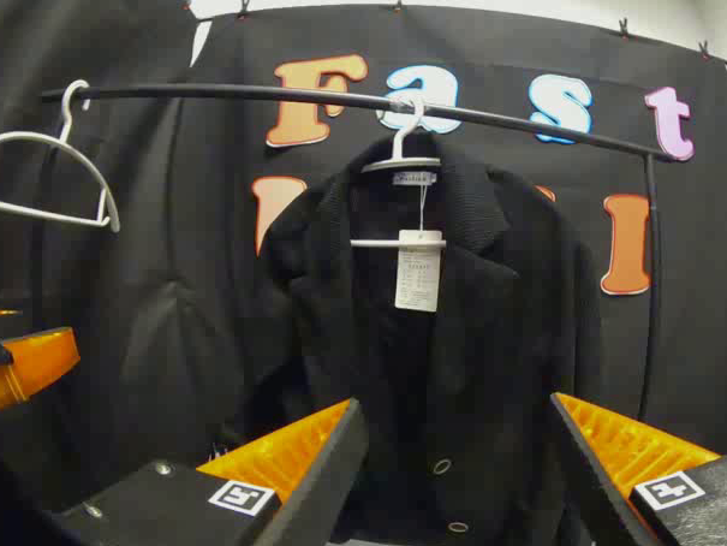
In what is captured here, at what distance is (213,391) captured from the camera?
108.0 centimetres

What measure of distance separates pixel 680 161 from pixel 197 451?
1925 mm

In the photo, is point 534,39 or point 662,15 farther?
point 662,15

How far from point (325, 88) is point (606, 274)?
1058mm

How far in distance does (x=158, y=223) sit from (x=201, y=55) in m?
0.67

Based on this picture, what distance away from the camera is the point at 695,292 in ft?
2.95

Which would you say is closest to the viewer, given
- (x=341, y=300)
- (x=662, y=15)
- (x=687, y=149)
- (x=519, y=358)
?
(x=519, y=358)

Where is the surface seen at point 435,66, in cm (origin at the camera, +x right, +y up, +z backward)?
(19.5, 71.0, -100.2)

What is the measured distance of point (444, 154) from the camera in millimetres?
392

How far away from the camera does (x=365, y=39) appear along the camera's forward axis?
1.03m

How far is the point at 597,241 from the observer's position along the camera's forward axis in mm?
955

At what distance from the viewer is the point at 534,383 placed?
0.34 meters

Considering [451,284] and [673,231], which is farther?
[673,231]

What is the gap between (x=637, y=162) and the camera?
3.011 ft

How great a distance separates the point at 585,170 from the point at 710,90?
77.5 cm

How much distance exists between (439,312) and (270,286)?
0.816 ft

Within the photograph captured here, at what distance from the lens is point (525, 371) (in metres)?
0.34

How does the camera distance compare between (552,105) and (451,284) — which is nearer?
(451,284)

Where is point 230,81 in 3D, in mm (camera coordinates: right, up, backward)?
(-471, 669, -1057)

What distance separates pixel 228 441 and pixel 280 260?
0.91 m

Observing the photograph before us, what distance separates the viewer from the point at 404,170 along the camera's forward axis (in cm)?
45.4

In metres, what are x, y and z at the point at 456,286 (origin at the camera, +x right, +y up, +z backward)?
(0.084, -0.015, -0.344)

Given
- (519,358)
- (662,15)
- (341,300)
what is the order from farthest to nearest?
(662,15) > (341,300) > (519,358)
